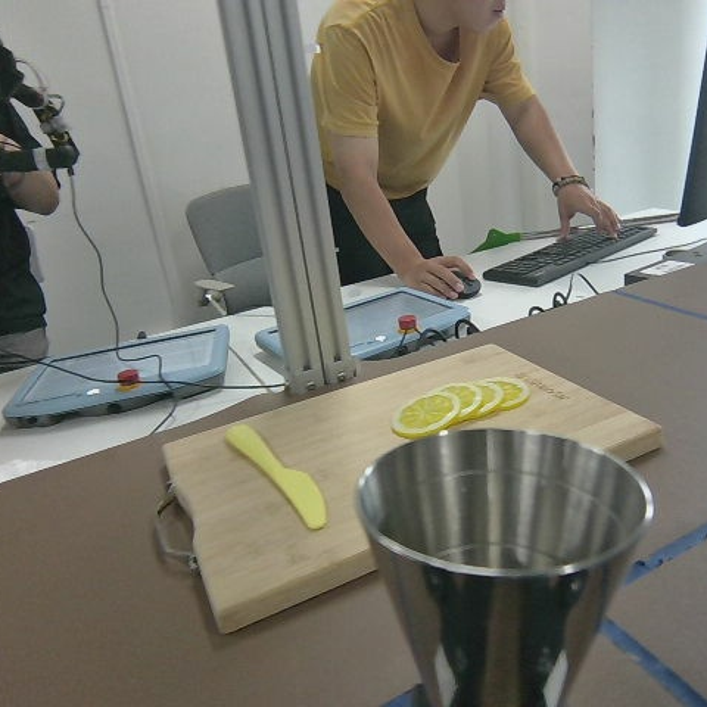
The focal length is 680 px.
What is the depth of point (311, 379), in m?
0.66
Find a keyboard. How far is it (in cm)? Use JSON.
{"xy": [560, 258], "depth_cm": 137.4}
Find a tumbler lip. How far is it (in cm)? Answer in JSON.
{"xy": [622, 545], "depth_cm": 18.4}
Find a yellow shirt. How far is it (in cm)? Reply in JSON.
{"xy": [383, 84], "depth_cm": 144.6}
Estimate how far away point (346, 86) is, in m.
1.41
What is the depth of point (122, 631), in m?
0.40
